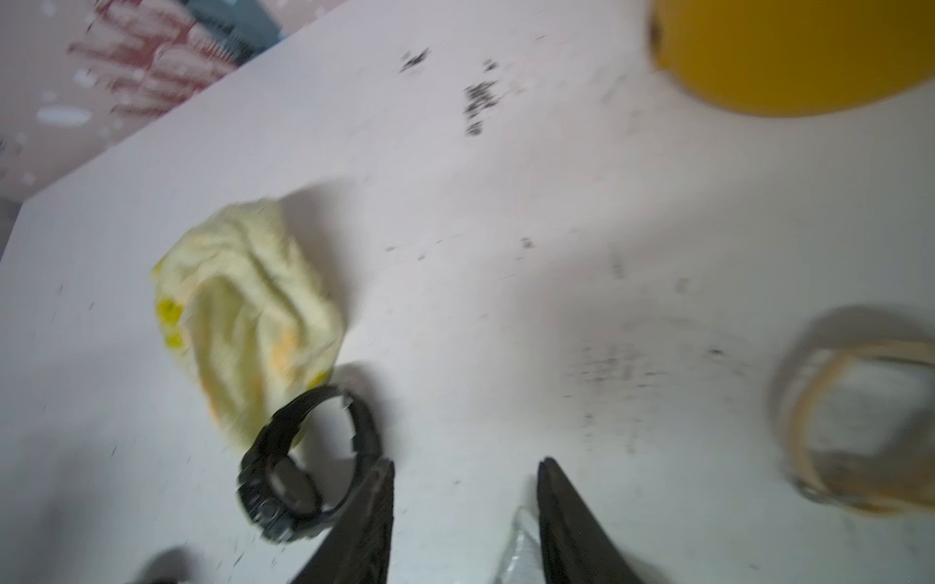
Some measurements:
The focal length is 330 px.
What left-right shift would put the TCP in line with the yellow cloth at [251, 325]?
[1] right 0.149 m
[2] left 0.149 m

2

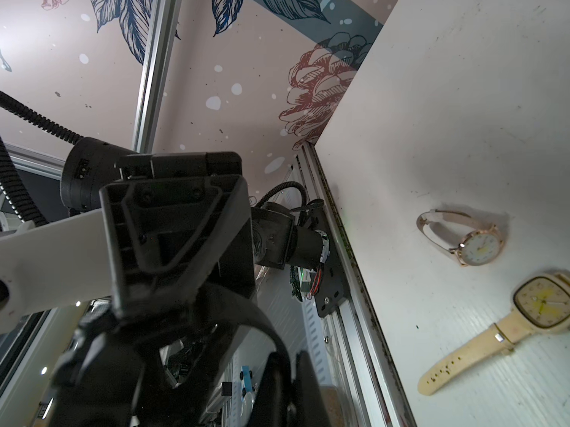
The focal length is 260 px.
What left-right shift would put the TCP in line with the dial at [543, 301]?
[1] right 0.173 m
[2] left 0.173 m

1

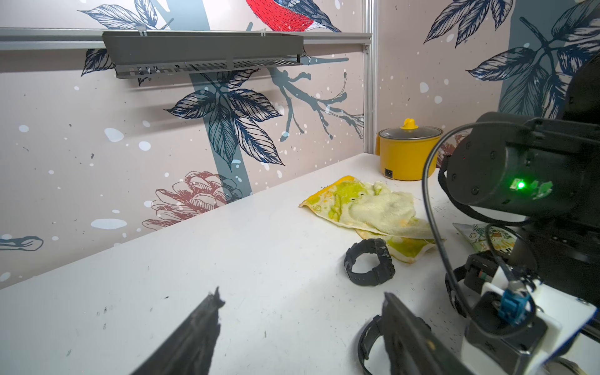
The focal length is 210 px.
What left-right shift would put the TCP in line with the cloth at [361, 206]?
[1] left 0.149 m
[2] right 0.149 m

2

